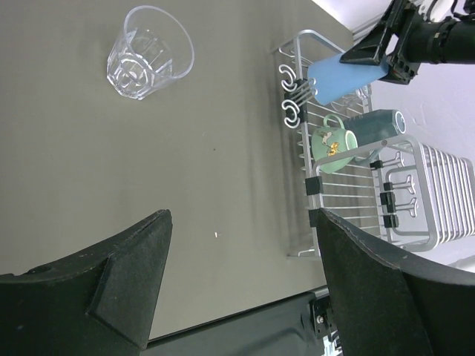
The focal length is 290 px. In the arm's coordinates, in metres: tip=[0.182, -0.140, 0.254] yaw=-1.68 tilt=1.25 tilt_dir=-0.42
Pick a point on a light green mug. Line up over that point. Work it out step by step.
Light green mug: pixel (330, 141)
Spot straight below the gripper: (100, 236)
Error right in the picture ≈ 0.359 m
Error up in the picture ≈ 0.186 m
Picture right, in the arm's axes = (cos(yaw), sin(yaw)) = (cos(-1.68), sin(-1.68)) = (-0.109, -0.994)
Picture up, in the arm's axes = (-sin(yaw), cos(yaw)) = (0.994, -0.109)
Move = error right * picture right + error up * picture up = 0.359 * (-0.109, -0.994) + 0.186 * (0.994, -0.109) = (0.146, -0.377) m
New position = tip + move = (0.182, -0.140) + (0.146, -0.377) = (0.328, -0.517) m
Distance to move = sqrt(0.146^2 + (-0.377)^2) = 0.404 m
Lined up before the move (within 0.02 m)? 0.404 >= 0.02, so no
